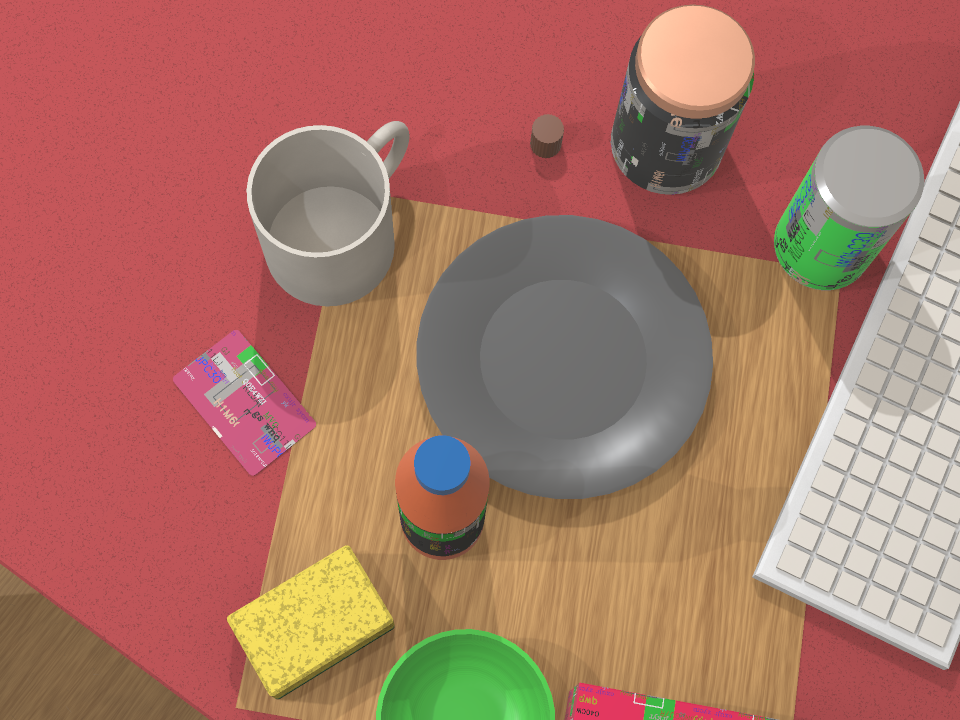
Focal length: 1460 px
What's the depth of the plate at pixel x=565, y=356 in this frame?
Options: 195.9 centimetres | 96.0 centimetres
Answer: 96.0 centimetres
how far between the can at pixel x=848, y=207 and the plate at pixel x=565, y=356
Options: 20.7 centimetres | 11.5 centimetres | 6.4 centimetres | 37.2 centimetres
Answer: 20.7 centimetres
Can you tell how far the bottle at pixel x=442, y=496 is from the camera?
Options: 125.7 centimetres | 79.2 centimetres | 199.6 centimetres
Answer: 79.2 centimetres
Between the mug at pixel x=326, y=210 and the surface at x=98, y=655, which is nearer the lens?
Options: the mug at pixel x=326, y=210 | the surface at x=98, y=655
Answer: the mug at pixel x=326, y=210
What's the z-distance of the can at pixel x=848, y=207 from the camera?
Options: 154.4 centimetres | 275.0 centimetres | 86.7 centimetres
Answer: 86.7 centimetres
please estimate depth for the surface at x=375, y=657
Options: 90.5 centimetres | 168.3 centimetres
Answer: 90.5 centimetres
